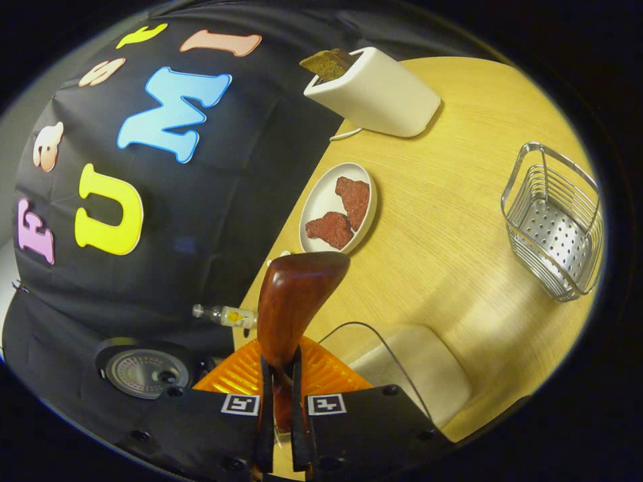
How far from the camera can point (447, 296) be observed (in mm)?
212

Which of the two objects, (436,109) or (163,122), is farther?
(163,122)

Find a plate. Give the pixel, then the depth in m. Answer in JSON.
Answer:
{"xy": [321, 193], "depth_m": 0.482}

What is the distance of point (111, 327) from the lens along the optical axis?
1.849 feet

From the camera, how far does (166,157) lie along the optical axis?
0.485 meters

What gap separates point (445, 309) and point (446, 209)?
13.9 cm

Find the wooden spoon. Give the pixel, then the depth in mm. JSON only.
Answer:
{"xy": [296, 302], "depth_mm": 80}

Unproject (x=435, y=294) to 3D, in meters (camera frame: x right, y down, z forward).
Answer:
(0.140, 0.071, 0.226)

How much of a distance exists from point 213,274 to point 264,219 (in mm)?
304

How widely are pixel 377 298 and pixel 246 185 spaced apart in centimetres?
54.1

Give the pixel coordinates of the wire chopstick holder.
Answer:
(555,220)

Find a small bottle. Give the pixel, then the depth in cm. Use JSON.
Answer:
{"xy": [224, 314], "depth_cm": 49.6}

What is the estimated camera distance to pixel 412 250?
27.6cm

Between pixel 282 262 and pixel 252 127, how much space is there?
2.133ft

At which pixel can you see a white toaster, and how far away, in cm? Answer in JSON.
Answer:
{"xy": [378, 93], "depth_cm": 21.0}

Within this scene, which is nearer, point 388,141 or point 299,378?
point 299,378

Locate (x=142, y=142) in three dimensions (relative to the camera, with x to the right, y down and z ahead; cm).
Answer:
(-53.2, -36.2, 42.0)

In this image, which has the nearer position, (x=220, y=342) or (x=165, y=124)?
(x=165, y=124)

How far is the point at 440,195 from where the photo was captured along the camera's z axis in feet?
0.846

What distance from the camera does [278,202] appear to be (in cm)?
69.0

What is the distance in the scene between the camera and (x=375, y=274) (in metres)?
0.318

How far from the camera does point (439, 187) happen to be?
26.1 centimetres
